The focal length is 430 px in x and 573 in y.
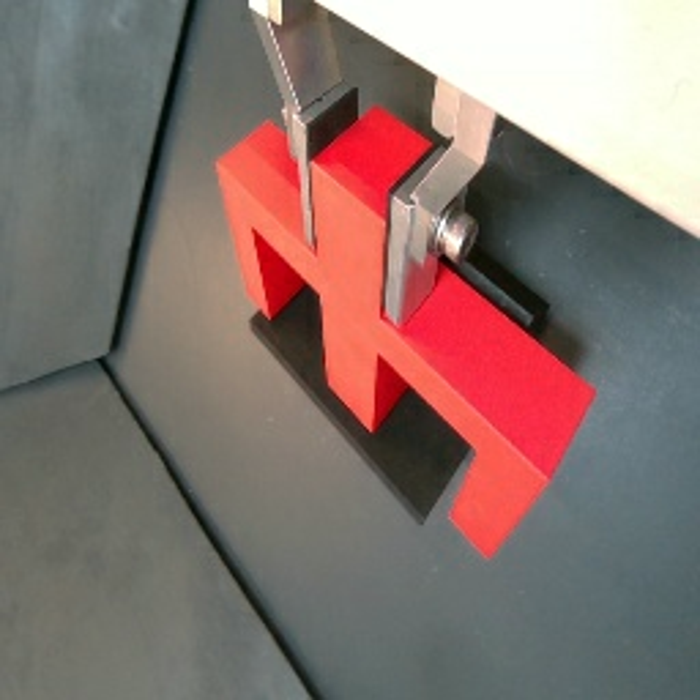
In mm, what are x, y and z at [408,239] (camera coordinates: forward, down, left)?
(115, -22, -18)

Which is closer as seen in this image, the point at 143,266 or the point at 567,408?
the point at 567,408

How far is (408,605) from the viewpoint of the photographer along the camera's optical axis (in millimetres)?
241

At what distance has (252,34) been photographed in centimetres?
26.1

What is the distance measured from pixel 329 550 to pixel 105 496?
19.0cm

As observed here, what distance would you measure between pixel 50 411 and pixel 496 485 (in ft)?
1.226

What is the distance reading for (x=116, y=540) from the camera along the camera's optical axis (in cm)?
32.0

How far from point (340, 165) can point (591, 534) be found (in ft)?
0.536

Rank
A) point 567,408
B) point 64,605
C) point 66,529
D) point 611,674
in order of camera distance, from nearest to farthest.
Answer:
point 567,408, point 611,674, point 64,605, point 66,529

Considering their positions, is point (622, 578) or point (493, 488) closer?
point (493, 488)

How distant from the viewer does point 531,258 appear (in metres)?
0.191

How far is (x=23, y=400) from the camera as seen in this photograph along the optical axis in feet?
1.202

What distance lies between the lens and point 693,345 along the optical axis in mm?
164

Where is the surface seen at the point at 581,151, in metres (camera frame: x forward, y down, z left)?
(0.070, -0.025, -0.040)

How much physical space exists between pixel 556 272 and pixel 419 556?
13.2 cm

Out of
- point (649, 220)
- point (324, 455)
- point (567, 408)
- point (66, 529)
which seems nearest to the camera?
point (567, 408)

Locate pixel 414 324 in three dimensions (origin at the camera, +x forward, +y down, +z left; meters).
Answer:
(0.143, -0.006, -0.024)

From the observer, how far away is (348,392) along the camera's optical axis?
19.6 cm

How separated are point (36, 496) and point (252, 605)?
186 millimetres

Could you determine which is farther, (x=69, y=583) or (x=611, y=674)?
(x=69, y=583)

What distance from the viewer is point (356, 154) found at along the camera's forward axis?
0.430ft

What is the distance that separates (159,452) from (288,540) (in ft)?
0.451

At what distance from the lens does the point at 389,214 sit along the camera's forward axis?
0.120 meters
